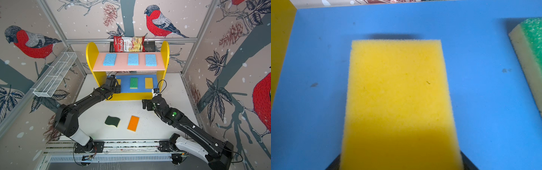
the held yellow sponge @ (x=397, y=96) z distance from camera (m): 0.08
Euclidean distance the held yellow sponge @ (x=397, y=96) to the surface at (x=400, y=83) (m): 0.01
estimated 3D distance, the surface at (x=529, y=167) to the surface at (x=310, y=130) (m): 0.17
range offset the surface at (x=512, y=106) behind the surface at (x=400, y=83) (m): 0.03
farther object (the surface at (x=529, y=167) | the surface at (x=484, y=4)): surface at (x=484, y=4)
the surface at (x=330, y=66) distance from lens (m): 0.12
